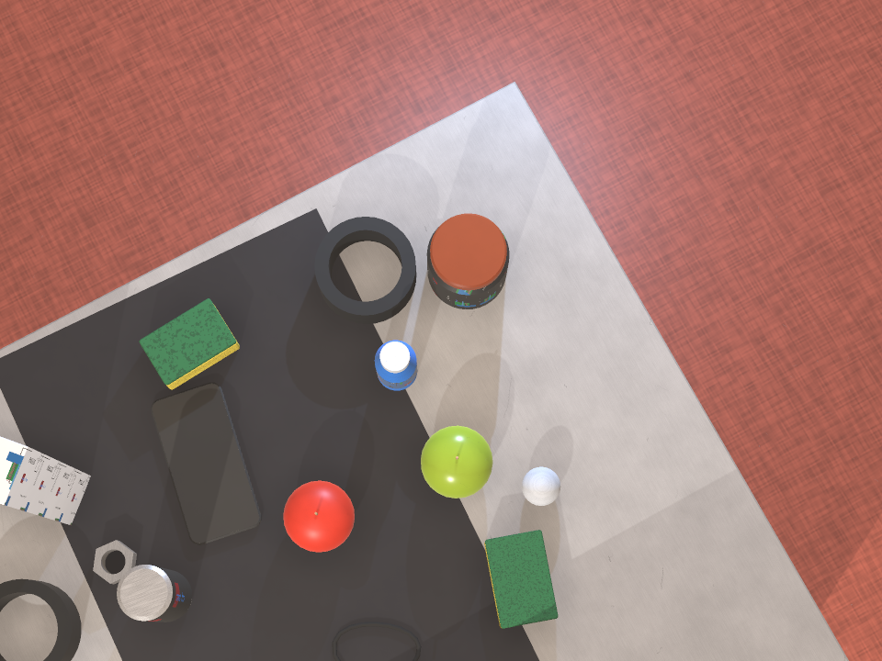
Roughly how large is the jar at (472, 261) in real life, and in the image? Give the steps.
True size ≈ 8.1 cm
Edges: (427, 261), (508, 261)
Size in the image = 508 − 427 = 81 px
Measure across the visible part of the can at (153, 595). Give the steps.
True size ≈ 5.1 cm
Edges: (152, 620), (156, 566)
Size in the image = √((156 − 152)² + (620 − 566)²) = 54 px
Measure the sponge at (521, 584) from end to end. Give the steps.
True size ≈ 9.0 cm
Edges: (512, 534), (529, 623)
Size in the image = √((529 − 512)² + (623 − 534)²) = 91 px
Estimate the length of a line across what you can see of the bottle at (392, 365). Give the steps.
True size ≈ 4.2 cm
Edges: (375, 365), (416, 365)
Size in the image = 416 − 375 = 41 px
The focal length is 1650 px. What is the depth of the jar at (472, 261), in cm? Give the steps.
Distance from the camera = focal length × true size ÷ size in the image = 1650 × 8.1 ÷ 81 = 165.0 cm
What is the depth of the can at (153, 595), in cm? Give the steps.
Distance from the camera = focal length × true size ÷ size in the image = 1650 × 5.1 ÷ 54 = 155.8 cm
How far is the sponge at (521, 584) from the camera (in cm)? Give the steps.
Distance from the camera = focal length × true size ÷ size in the image = 1650 × 9.0 ÷ 91 = 163.2 cm
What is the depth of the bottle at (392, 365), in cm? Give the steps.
Distance from the camera = focal length × true size ÷ size in the image = 1650 × 4.2 ÷ 41 = 169.0 cm
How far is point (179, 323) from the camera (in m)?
1.71
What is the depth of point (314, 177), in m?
2.59
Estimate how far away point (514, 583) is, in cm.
166.3
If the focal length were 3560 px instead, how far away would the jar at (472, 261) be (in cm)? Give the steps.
Distance from the camera = focal length × true size ÷ size in the image = 3560 × 8.1 ÷ 81 = 356.0 cm
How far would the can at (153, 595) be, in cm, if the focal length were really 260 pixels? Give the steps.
Distance from the camera = focal length × true size ÷ size in the image = 260 × 5.1 ÷ 54 = 24.6 cm
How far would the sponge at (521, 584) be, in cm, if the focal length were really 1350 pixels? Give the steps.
Distance from the camera = focal length × true size ÷ size in the image = 1350 × 9.0 ÷ 91 = 133.5 cm
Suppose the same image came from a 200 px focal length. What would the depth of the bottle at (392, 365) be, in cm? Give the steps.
Distance from the camera = focal length × true size ÷ size in the image = 200 × 4.2 ÷ 41 = 20.5 cm
